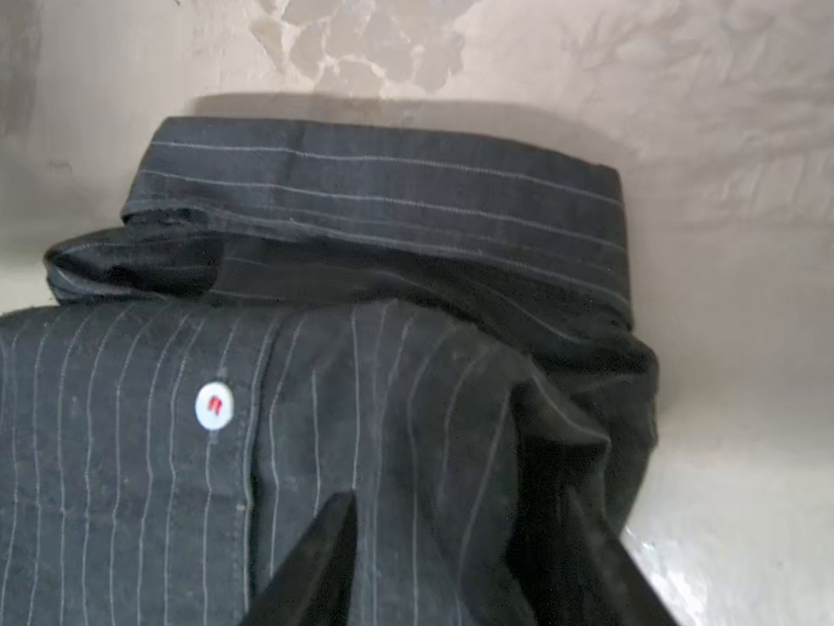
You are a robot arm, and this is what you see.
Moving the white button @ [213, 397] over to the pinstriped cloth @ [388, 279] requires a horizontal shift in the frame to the right.
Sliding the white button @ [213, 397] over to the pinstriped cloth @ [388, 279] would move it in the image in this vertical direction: up.
